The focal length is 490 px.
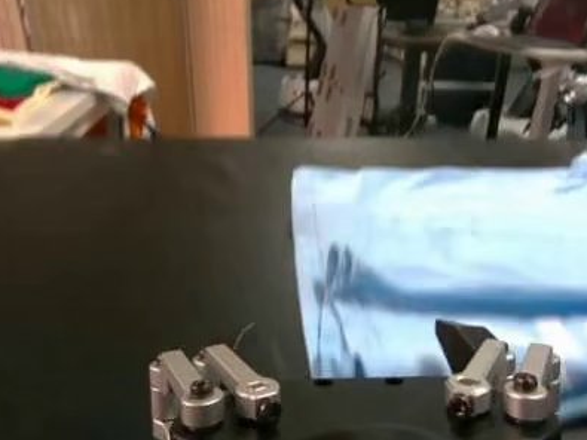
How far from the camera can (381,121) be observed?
234.7cm

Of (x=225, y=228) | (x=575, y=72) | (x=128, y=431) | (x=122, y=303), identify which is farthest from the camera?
(x=575, y=72)

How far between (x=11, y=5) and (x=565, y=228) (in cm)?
167.2

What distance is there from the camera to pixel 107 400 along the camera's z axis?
0.765 feet

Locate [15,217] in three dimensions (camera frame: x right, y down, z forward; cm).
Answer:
(-21.7, -0.2, 39.7)

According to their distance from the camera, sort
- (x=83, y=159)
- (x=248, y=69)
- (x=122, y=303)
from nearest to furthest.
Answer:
(x=122, y=303) → (x=83, y=159) → (x=248, y=69)

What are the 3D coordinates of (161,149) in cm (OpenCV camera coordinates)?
(-14.4, -7.7, 54.5)

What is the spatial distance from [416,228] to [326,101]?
2.608 meters

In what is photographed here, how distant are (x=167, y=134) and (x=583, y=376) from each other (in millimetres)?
1814

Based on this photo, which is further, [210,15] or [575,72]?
[575,72]

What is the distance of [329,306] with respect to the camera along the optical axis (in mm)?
290

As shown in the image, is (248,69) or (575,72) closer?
(248,69)

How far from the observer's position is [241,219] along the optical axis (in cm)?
39.8

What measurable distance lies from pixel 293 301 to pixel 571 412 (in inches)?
6.28

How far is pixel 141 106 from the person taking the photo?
113.8 cm

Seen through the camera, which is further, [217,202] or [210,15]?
[210,15]

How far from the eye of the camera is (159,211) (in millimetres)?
411

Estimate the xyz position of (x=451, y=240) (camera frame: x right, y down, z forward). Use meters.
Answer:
(0.118, 0.015, 0.357)

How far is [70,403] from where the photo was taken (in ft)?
0.760

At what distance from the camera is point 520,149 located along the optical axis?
568 mm

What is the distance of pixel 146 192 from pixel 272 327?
22.0 centimetres

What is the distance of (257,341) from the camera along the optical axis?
10.59 inches

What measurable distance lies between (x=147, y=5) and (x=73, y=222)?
151.3cm
